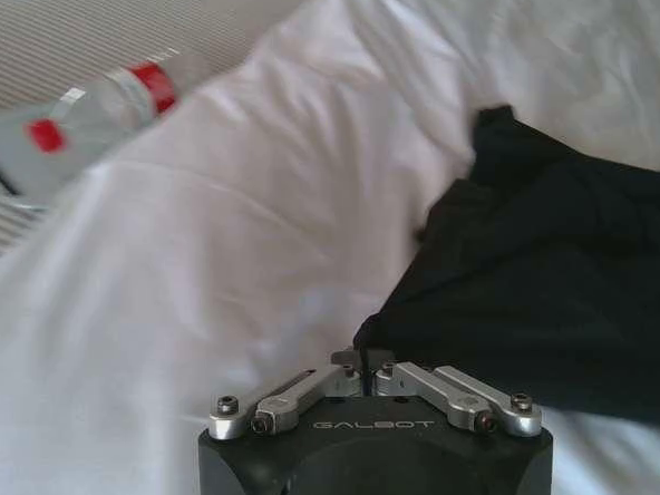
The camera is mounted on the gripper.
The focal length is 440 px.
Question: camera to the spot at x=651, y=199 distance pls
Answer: Close to 33.1 cm.

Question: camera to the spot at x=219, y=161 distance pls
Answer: Close to 26.3 cm.

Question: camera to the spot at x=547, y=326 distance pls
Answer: Close to 25.6 cm.

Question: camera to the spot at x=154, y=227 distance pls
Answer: Close to 22.3 cm.

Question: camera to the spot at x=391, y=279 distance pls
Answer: Close to 25.3 cm.

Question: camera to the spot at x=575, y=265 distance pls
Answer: Close to 28.4 cm.

